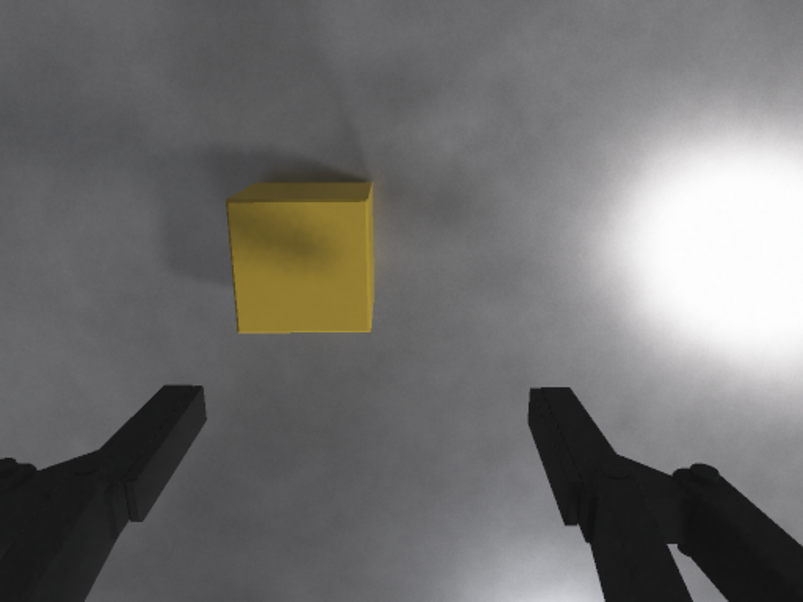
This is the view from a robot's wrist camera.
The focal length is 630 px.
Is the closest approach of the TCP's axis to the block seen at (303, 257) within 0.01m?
Nope
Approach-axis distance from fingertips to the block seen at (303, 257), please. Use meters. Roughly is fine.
Around 0.07m
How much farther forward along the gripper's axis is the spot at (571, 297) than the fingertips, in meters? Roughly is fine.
Around 0.12m
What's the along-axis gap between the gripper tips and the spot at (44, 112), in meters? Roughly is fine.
Around 0.12m
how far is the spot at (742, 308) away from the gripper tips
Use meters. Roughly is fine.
Around 0.20m
